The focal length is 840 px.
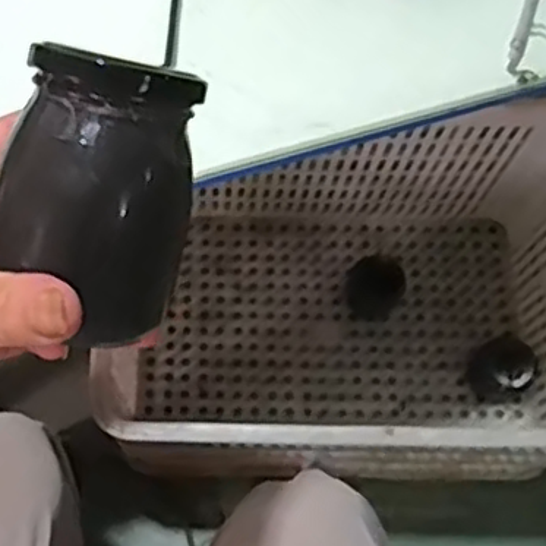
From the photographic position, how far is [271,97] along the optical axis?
0.519m

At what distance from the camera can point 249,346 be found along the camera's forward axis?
3.570 feet

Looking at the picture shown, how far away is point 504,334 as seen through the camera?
1.104m

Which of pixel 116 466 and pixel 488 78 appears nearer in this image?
pixel 488 78

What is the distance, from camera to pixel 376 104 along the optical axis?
0.521 meters

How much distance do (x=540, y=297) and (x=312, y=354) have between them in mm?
286

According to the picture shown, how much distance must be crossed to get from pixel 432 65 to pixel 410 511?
685 mm

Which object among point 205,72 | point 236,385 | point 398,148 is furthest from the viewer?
point 236,385

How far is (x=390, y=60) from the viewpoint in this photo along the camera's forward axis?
0.533m

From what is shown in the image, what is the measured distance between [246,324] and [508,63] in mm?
625

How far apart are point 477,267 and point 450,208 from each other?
0.284 ft

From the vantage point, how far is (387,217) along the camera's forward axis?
1145 mm

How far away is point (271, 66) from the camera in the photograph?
0.528m

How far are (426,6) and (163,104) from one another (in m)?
0.341

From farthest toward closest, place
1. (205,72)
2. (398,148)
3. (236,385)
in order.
(236,385)
(398,148)
(205,72)

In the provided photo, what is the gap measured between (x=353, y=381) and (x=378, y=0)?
2.024 feet

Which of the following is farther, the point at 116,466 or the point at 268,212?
the point at 268,212

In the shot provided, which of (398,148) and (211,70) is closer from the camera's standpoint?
(211,70)

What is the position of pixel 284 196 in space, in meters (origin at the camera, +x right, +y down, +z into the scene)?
(0.015, -0.099, 1.088)

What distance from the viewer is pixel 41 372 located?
1.069 meters

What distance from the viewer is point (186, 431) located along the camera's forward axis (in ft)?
2.529

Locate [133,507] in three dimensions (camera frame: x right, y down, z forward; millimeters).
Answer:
(-163, 270, 1006)

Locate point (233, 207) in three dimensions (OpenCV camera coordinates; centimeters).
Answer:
(-5.2, -8.8, 110.6)
